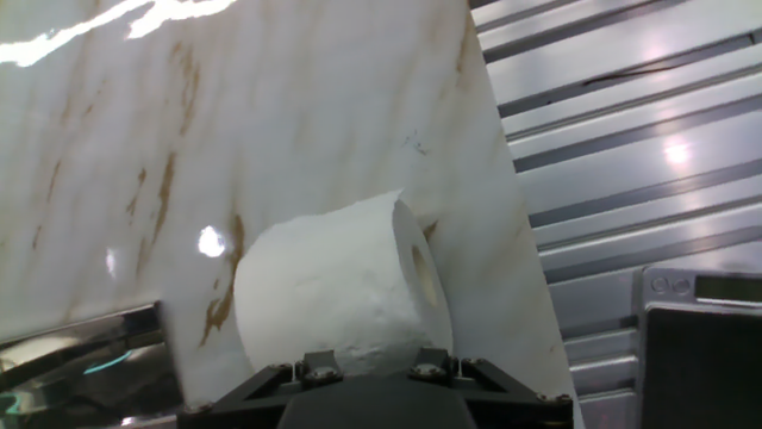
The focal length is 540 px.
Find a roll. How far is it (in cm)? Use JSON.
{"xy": [337, 287], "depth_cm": 30.1}
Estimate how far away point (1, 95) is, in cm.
47.4
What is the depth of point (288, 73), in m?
0.413
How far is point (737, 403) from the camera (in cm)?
33.1
